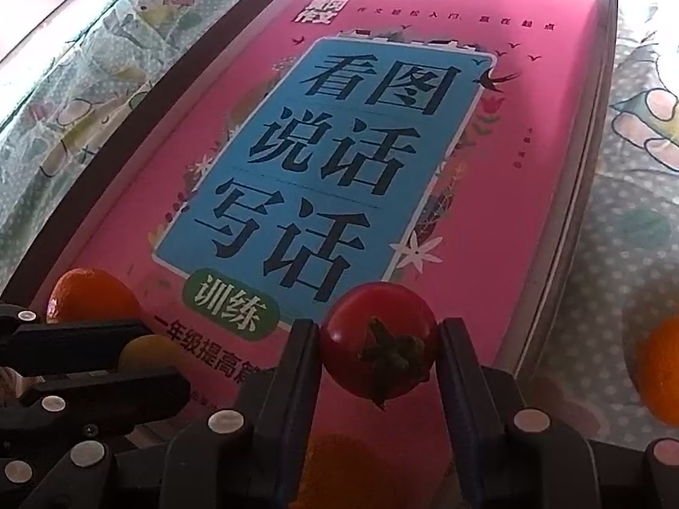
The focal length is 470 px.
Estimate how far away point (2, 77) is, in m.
0.804
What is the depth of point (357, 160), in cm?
20.6
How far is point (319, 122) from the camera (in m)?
0.228
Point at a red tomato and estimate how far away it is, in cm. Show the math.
Pixel: (379, 333)
Opposite edges: (329, 373), (429, 307)
Span in pixels = √((429 - 329)² + (373 - 307)²) = 120 px
True span ≈ 3.0 cm
Depth = focal length · true span / span in pixels = 470 · 3.0 / 120 = 11.8 cm
